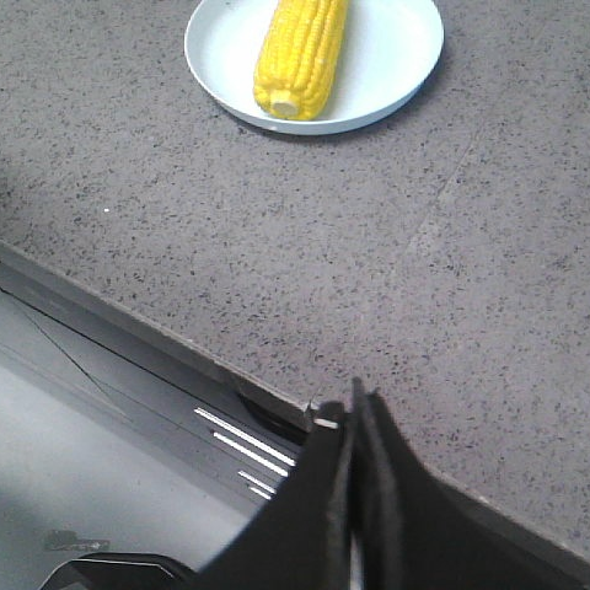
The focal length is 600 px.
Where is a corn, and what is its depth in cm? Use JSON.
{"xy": [296, 62], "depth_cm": 38.0}
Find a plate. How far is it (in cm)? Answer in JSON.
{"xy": [392, 42], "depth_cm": 45.1}
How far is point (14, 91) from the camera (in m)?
0.437
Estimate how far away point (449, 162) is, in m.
0.394
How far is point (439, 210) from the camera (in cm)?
37.4
